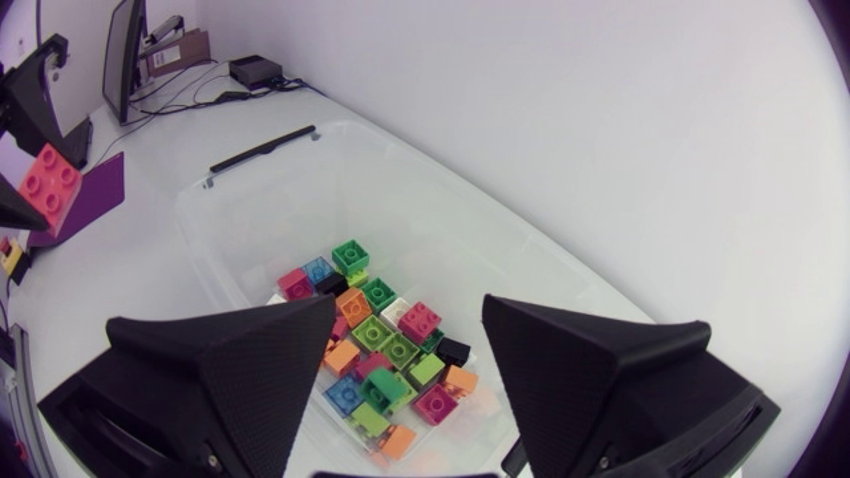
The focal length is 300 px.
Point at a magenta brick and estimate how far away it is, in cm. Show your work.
Location: (420, 320)
Edge pixels: (408, 311), (430, 334)
Size in pixels = √((430 - 408)² + (334 - 311)²) = 32 px
True size ≈ 3.2 cm
Distance from the camera = focal length × true size / size in pixels = 300 × 3.2 / 32 = 30.0 cm
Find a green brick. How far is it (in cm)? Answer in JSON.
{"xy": [349, 256], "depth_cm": 34.3}
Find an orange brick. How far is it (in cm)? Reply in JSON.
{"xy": [352, 304], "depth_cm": 30.7}
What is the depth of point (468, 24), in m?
0.410
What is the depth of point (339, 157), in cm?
29.5
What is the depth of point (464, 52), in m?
0.443
